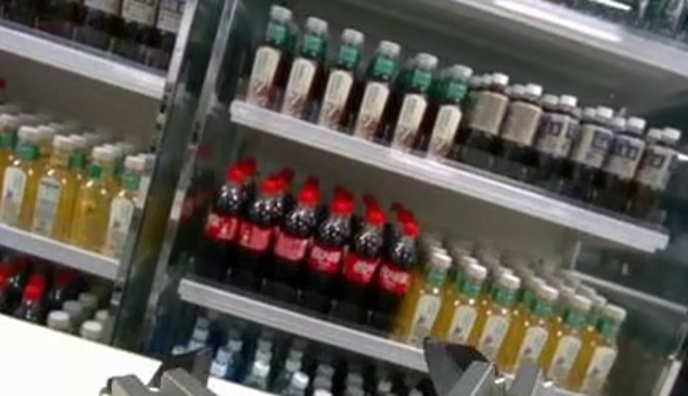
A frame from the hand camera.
The actual distance between the spot at pixel (347, 224) and the spot at pixel (326, 243) is close to 2.2 inches.
From where the picture was taken, the spot at pixel (171, 34) is about 39.7 inches away.
The spot at pixel (45, 377) has a depth from the camera of 16.5 inches.
In camera coordinates, the spot at pixel (315, 47) has a depth of 40.5 inches.
